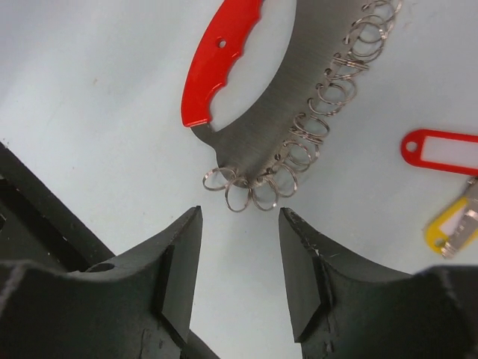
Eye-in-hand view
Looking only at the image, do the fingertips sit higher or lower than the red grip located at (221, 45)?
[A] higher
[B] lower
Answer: [B]
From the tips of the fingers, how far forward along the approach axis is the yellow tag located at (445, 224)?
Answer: 0.6 centimeters
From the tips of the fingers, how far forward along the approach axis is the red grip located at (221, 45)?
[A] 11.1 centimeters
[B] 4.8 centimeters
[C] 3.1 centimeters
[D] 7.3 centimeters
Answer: [A]
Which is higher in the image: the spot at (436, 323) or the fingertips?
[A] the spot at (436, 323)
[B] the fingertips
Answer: [B]
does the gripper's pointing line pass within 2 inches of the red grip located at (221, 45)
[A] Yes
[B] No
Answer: [A]
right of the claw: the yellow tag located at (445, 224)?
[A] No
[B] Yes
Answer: [B]
